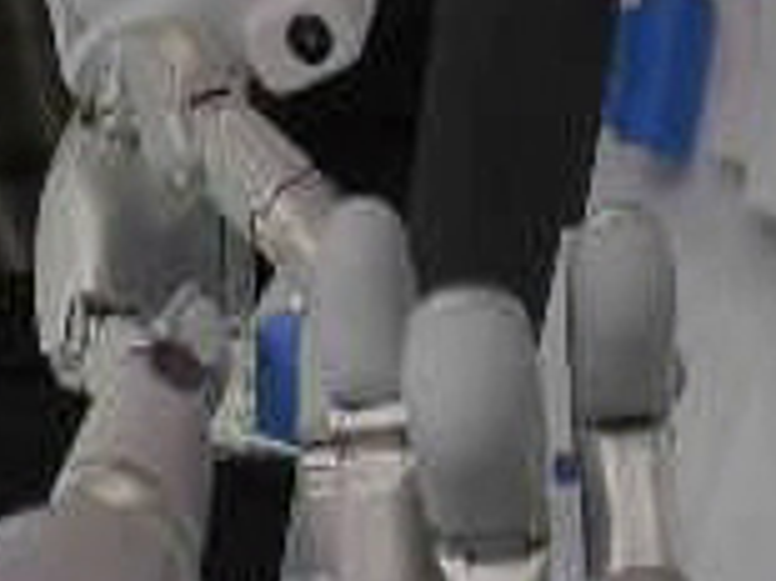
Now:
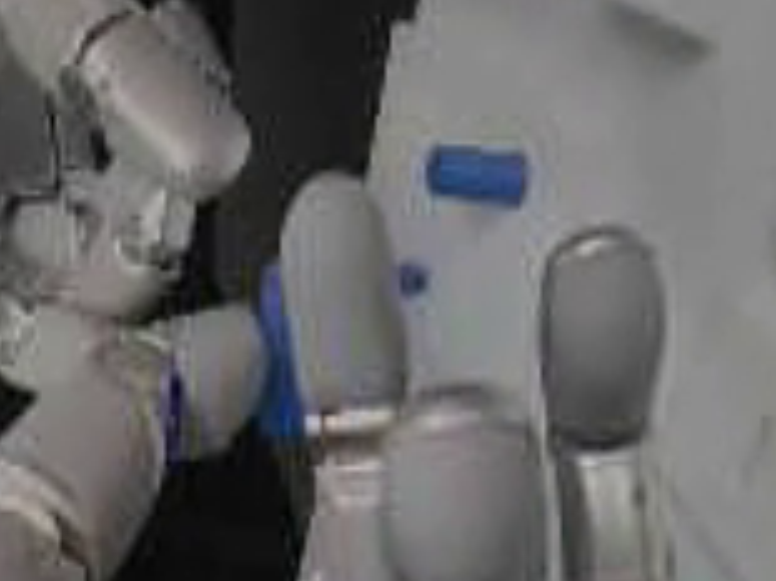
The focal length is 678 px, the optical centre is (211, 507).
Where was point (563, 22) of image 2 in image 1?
[717, 233]
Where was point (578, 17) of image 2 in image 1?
[731, 229]
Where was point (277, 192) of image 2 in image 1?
hidden
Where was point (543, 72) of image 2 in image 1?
[698, 280]
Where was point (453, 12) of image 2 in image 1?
[616, 224]
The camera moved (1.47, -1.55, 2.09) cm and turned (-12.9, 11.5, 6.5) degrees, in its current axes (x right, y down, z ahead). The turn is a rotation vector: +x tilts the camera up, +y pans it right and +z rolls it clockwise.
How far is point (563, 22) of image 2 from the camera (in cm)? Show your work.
Same point in image 1: (717, 233)
Lens distortion: too large to triangulate
Depth ≈ 20.0 cm
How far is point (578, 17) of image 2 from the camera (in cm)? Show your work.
Same point in image 1: (731, 229)
Lens distortion: too large to triangulate
Depth ≈ 19.3 cm
